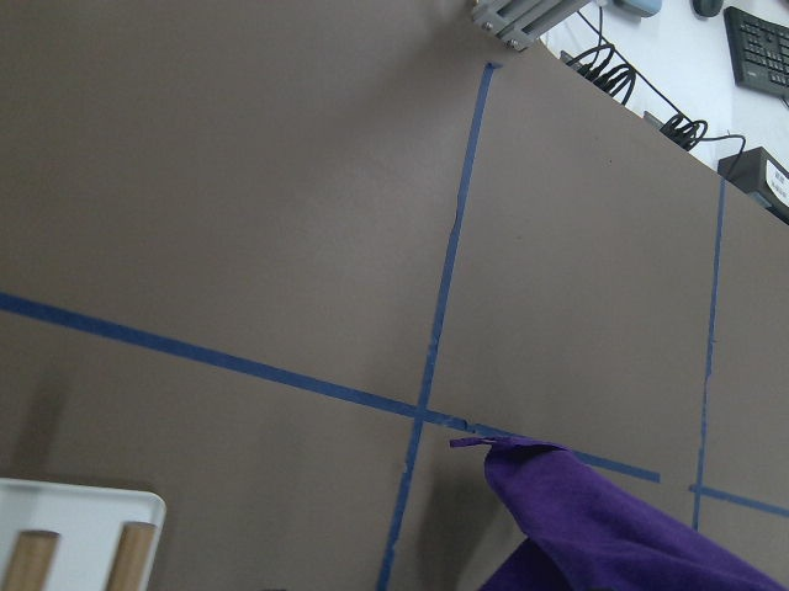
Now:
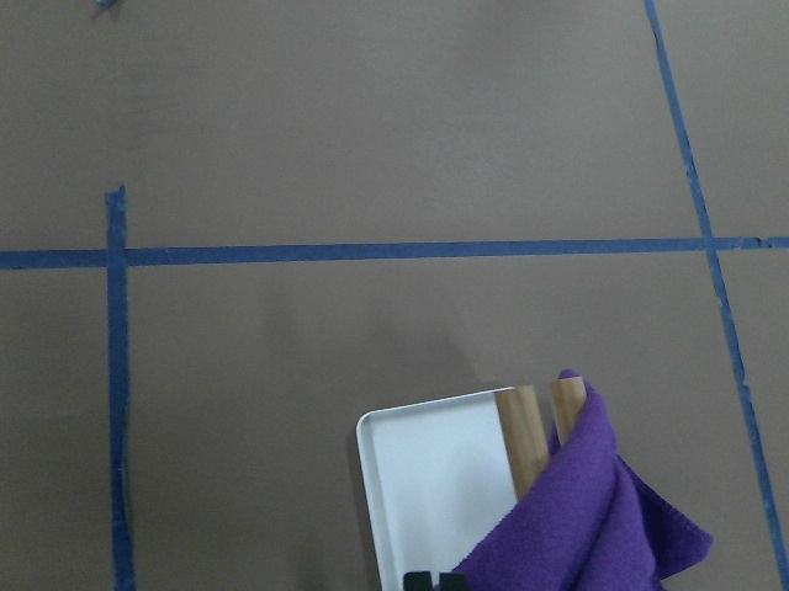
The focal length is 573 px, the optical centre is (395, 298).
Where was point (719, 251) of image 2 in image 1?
[425, 422]
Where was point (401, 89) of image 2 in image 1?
[185, 176]
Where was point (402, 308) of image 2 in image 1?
[82, 384]
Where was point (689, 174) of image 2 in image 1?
[430, 346]
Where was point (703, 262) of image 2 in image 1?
[406, 428]
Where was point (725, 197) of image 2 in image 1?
[453, 377]
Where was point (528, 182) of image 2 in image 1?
[273, 305]
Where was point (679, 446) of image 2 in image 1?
[308, 590]
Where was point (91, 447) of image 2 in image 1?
out of view
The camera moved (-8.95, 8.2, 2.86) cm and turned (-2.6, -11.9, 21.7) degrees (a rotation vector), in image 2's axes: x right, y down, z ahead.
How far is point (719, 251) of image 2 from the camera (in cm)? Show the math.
In image 1: (425, 422)
Lens distortion: small
With the camera's turn undone = (425, 422) rotated by (2.6, 11.9, -21.7) degrees = (585, 357)
Disparity in x = 585 - 719 = -134 px
Pixels from centre = 585 - 395 = 190 px
Depth = (focal length · move right - pixels from centre · move ahead) / disparity = (573 · (-8.95) - 190 · 2.86) / (-134) = (-5128.35 - 543.4) / (-134) = -5671.75 / (-134) = 42.3 cm
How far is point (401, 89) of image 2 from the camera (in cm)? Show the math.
In image 1: (185, 176)
Lens distortion: small
With the camera's turn undone = (185, 176) rotated by (2.6, 11.9, -21.7) degrees = (276, 218)
Disparity in y = 218 - 89 = 129 px
Pixels from centre = 218 - 298 = -80 px
Depth = (focal length · move down - pixels from centre · move ahead) / disparity = (573 · 8.2 - (-80) · 2.86) / 129 = (4698.6 - (-228.8)) / 129 = 4927.4 / 129 = 38.2 cm
